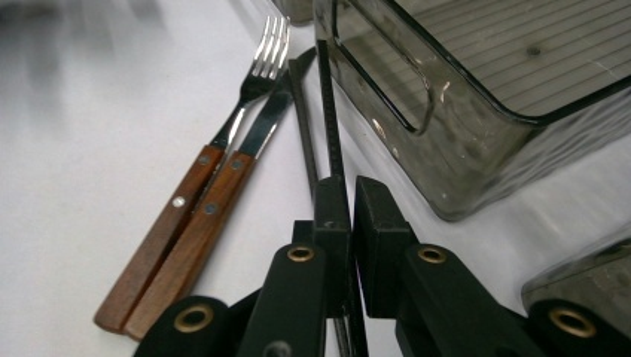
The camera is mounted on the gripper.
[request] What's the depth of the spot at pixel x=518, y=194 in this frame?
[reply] 0.163 m from the camera.
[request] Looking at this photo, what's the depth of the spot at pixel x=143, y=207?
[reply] Roughly 0.172 m from the viewpoint.
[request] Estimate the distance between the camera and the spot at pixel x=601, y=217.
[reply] About 0.154 m.
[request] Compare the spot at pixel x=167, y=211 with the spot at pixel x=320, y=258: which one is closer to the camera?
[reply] the spot at pixel x=320, y=258
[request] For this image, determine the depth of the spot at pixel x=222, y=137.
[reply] Looks like 0.185 m.
